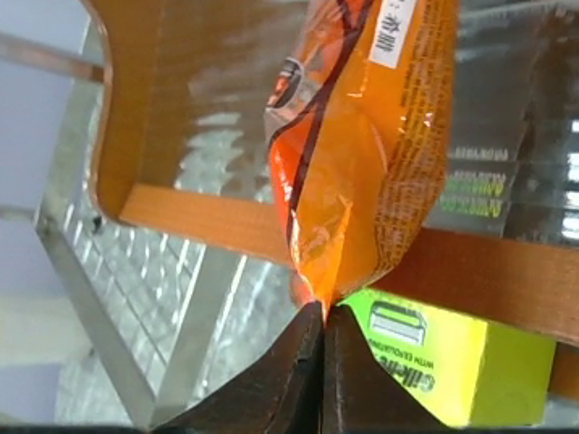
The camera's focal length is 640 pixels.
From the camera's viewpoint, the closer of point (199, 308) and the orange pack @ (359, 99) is the orange pack @ (359, 99).
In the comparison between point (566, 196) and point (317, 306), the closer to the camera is point (317, 306).
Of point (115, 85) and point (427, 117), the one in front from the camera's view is point (427, 117).
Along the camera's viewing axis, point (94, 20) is 12.5 inches out.
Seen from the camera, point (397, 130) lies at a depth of 5.3 inches.
